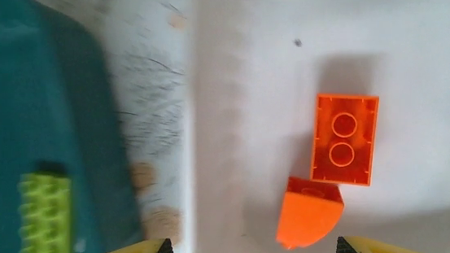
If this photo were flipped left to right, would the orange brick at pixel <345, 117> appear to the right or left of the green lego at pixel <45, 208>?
Left
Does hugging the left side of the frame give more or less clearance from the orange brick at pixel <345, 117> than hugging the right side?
More
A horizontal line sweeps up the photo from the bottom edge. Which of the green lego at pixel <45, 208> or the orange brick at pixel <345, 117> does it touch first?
The green lego
